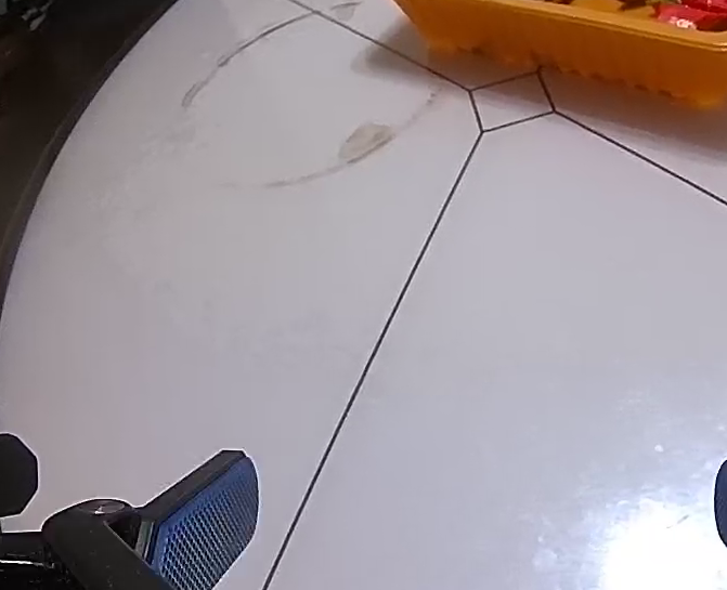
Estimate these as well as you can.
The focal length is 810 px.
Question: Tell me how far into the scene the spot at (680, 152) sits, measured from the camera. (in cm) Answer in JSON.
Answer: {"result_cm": 41}

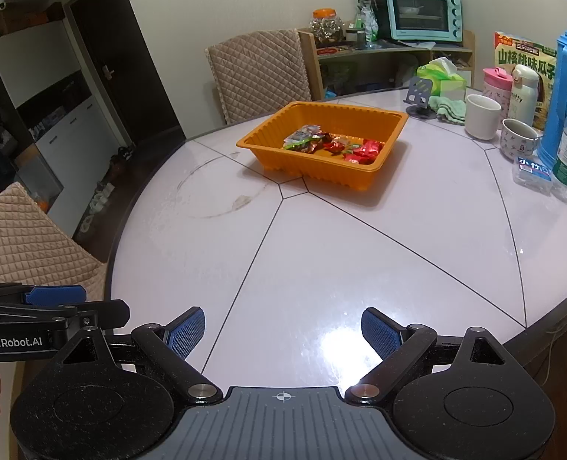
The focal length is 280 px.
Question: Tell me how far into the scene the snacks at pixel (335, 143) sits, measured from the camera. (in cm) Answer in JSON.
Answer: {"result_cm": 51}

